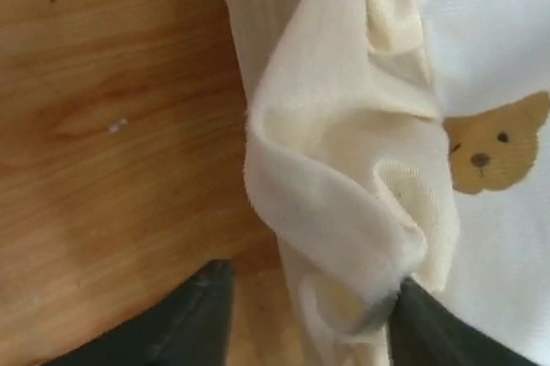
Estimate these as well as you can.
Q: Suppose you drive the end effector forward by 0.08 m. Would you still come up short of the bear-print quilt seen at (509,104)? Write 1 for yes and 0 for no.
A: 0
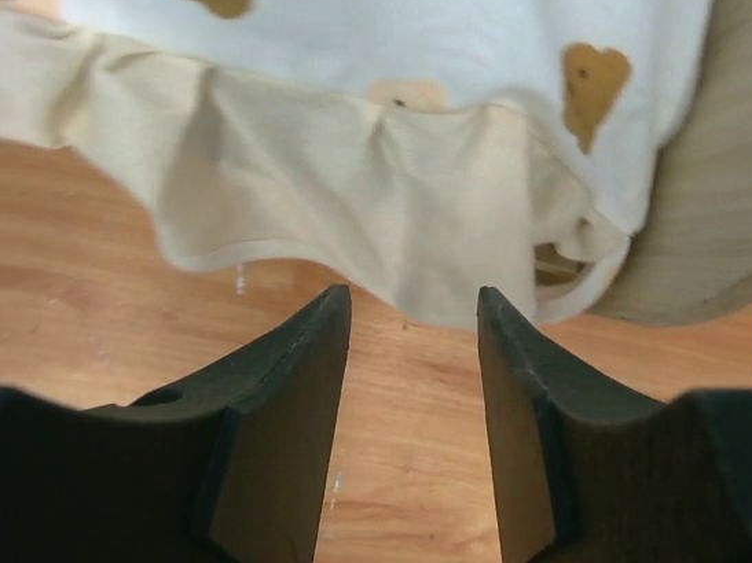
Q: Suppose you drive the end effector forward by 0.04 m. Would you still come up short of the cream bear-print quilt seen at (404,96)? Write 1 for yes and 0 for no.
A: 1
